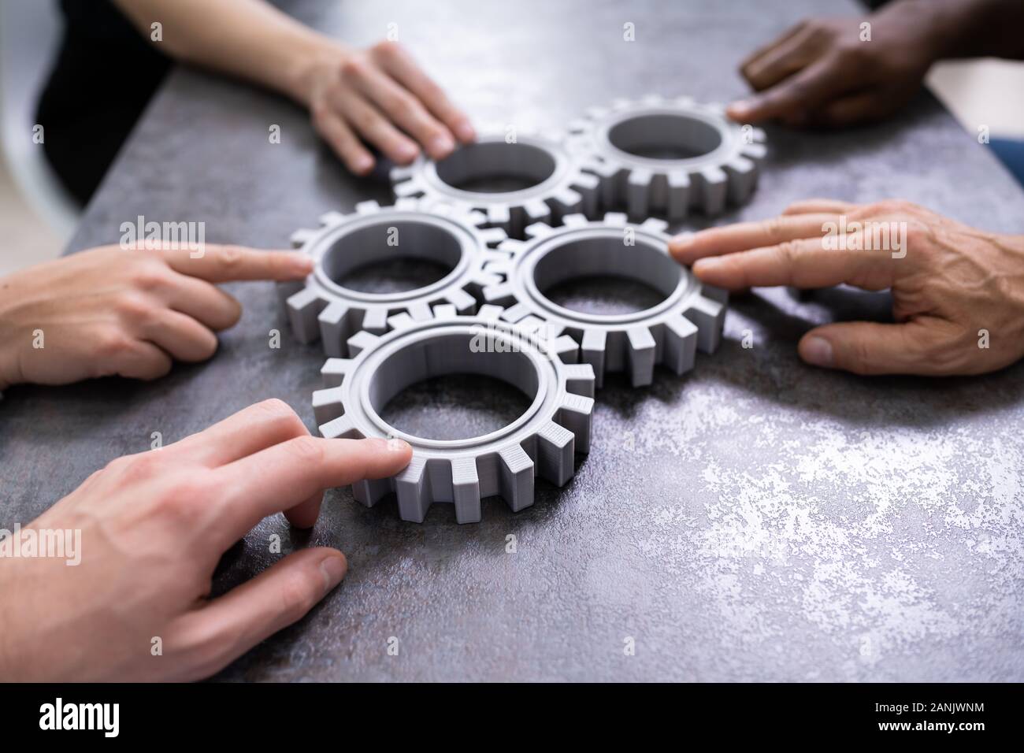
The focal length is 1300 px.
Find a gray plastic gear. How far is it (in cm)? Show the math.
Position in the image: (467, 456)
Edges: (313, 395), (590, 423)
Size in pixels = √((590 - 313)² + (423 - 395)²) = 278 px
Real size ≈ 11.3 cm
Depth = focal length × real size / size in pixels = 1300 × 11.3 / 278 = 52.8 cm
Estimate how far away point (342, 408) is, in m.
0.53
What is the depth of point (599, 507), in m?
0.51
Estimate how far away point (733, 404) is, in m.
0.55
